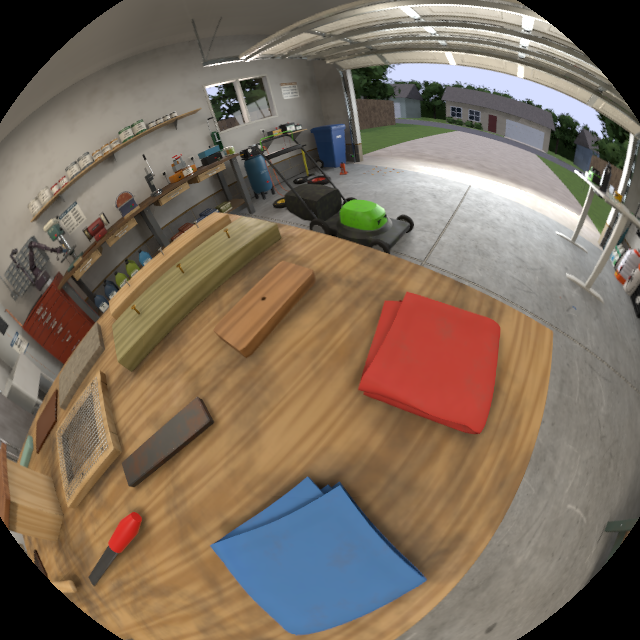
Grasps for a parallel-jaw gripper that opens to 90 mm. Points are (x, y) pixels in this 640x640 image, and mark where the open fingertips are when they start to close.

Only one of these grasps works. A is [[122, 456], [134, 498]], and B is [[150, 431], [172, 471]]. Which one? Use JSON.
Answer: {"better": "B", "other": "slips"}

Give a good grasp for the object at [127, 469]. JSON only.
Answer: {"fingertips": [[157, 429], [172, 467]]}

